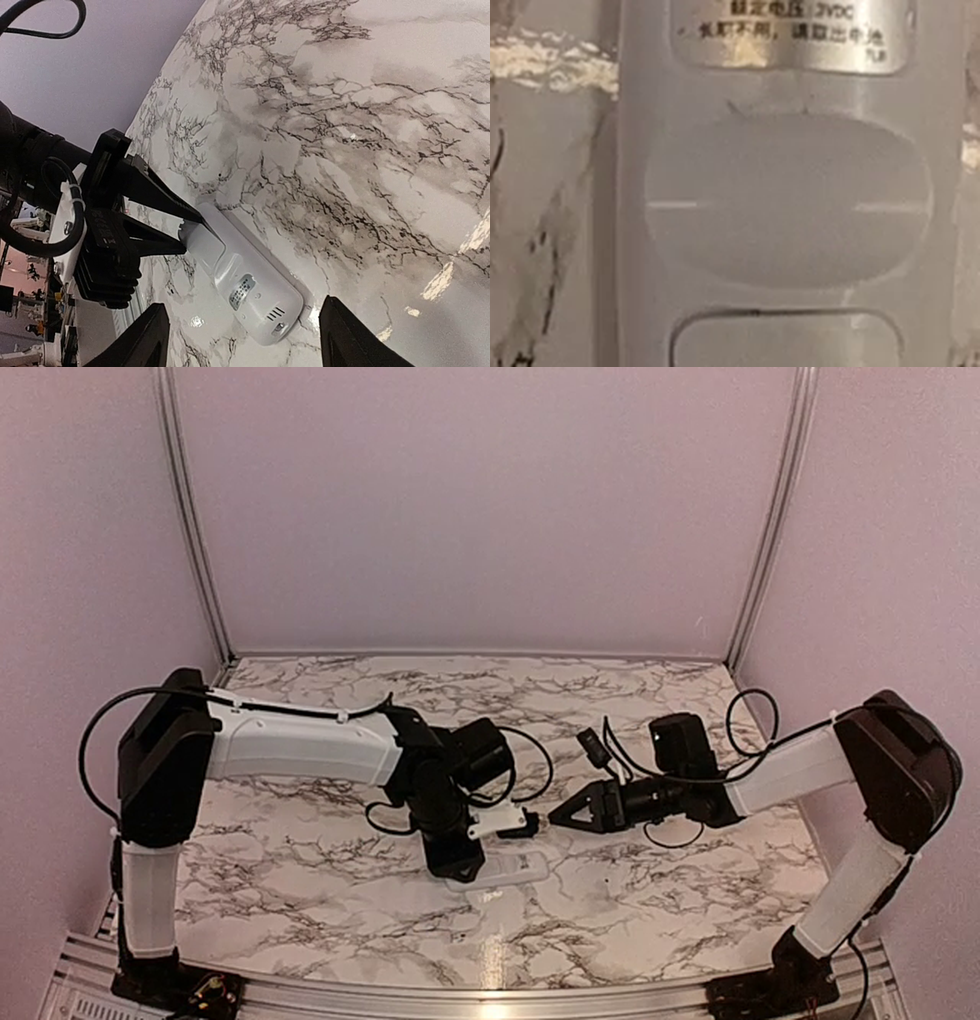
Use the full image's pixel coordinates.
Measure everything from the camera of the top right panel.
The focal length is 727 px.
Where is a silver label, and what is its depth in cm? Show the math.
Location: (794, 15)
Edges: (671, 10), (913, 22)
Size in pixels = sqrt((913 - 671)**2 + (22 - 10)**2) = 242 px
Real size ~ 2.8 cm
Depth = focal length * real size / size in pixels = 727 * 2.8 / 242 = 8.4 cm
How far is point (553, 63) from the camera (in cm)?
9.8
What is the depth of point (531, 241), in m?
0.103
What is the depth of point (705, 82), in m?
0.079
